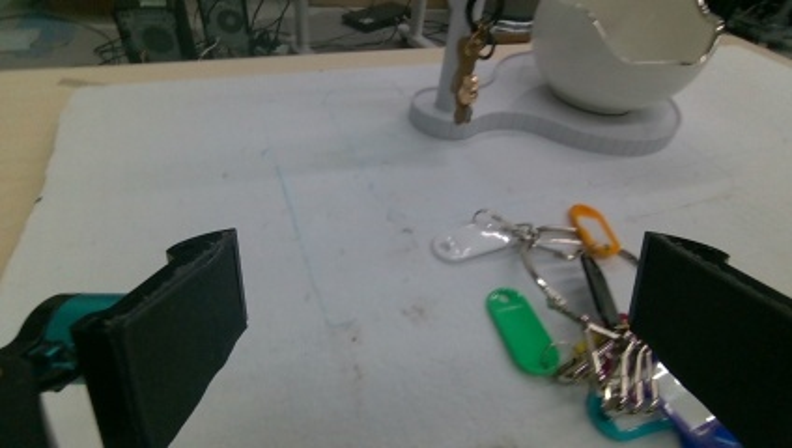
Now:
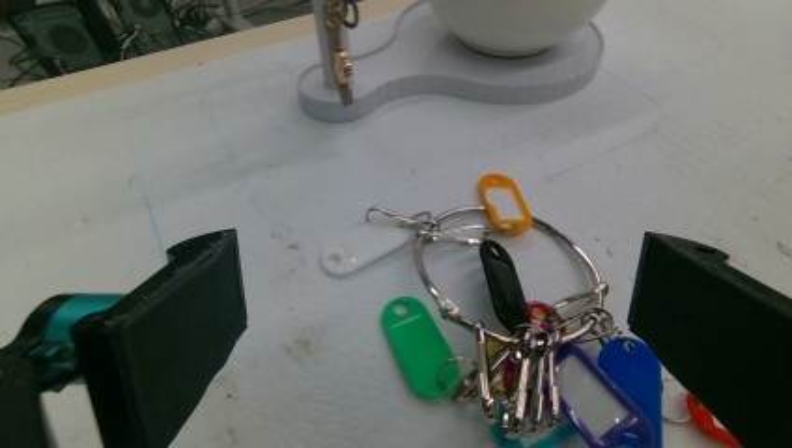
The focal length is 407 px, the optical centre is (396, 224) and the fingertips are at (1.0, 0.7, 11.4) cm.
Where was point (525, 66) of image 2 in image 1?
[610, 122]
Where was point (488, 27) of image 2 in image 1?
[587, 82]
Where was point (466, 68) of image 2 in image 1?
[558, 114]
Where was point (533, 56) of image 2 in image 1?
[617, 116]
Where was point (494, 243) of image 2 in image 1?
[590, 259]
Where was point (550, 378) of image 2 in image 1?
[648, 372]
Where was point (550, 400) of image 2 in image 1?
[648, 390]
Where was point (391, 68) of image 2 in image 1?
[493, 102]
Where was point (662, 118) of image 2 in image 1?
[733, 188]
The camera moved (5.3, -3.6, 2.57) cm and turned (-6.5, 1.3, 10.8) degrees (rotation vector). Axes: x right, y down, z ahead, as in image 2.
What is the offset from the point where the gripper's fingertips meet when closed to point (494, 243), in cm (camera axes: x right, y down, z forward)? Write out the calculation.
Match in image 1: (590, 259)
Lens distortion: small
With the camera's turn undone = (590, 259) rotated by (6.5, -1.3, -10.8) degrees = (578, 177)
Shift in x = 578 - 494 = 84 px
Pixels from centre = 578 - 396 = 182 px
Depth = (focal length * move right - pixels from centre * move ahead) / shift = (407 * 5.3 - 182 * 2.57) / 84 = (2157.1 - 467.74) / 84 = 1689.36 / 84 = 20.1 cm
Right of the camera = (x - centre x) * depth / focal length = (494 - 396) * 20.1 / 407 = 4.8 cm
Down from the camera = (y - centre y) * depth / focal length = (243 - 224) * 20.1 / 407 = 0.9 cm
Offset = (right, down, depth) - fingertips = (4.8, 0.9, 20.1) - (1.0, 0.7, 11.4) = (3.8, 0.2, 8.7) cm
Between the fingers? no
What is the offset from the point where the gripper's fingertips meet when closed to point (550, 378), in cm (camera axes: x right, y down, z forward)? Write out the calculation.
Match in image 1: (648, 372)
Lens distortion: small
With the camera's turn undone = (648, 372) rotated by (6.5, -1.3, -10.8) degrees = (647, 274)
Shift in y = 274 - 378 = -104 px
Pixels from centre = 274 - 224 = 50 px
Depth = (focal length * move down - pixels from centre * move ahead) / shift = (407 * (-3.6) - 50 * 2.57) / (-104) = (-1465.2 - 128.5) / (-104) = -1593.7 / (-104) = 15.3 cm
Right of the camera = (x - centre x) * depth / focal length = (550 - 396) * 15.3 / 407 = 5.8 cm
Down from the camera = (y - centre y) * depth / focal length = (378 - 224) * 15.3 / 407 = 5.8 cm
Offset = (right, down, depth) - fingertips = (5.8, 5.8, 15.3) - (1.0, 0.7, 11.4) = (4.8, 5.1, 3.9) cm
Between the fingers? no
